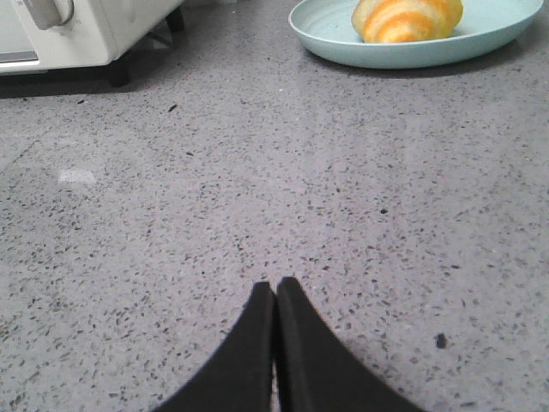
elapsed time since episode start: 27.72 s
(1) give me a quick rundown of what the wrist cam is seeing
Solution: A speckled grey countertop fills most of the view, with the dark tips of the gripper at the bottom edge. A pale blue-green plate holding a golden, bread-like item is at the top right. Part of a white appliance with a knob and dark feet shows at the top left.
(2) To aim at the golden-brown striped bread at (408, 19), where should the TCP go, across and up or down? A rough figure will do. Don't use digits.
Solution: Right ten centimetres, up eight centimetres
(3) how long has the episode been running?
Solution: 27.72 s
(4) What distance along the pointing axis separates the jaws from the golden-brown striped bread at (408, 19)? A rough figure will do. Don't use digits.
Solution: Twenty-three centimetres
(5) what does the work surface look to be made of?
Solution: It looks like speckled stone, possibly granite or an imitation of it.
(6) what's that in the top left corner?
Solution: part of a white appliance with a knob
